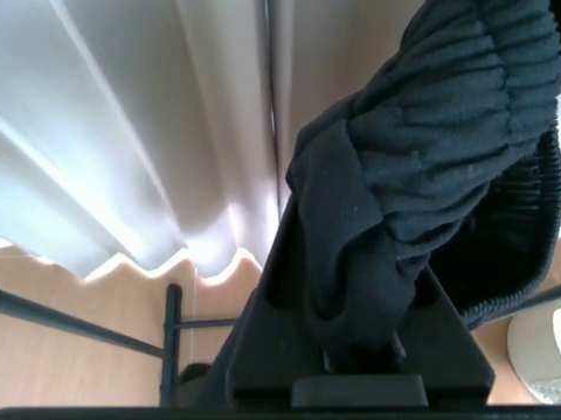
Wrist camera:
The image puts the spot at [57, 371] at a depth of 114.9cm.
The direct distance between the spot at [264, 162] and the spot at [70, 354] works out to 89.4cm.
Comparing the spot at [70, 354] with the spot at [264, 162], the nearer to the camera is the spot at [264, 162].
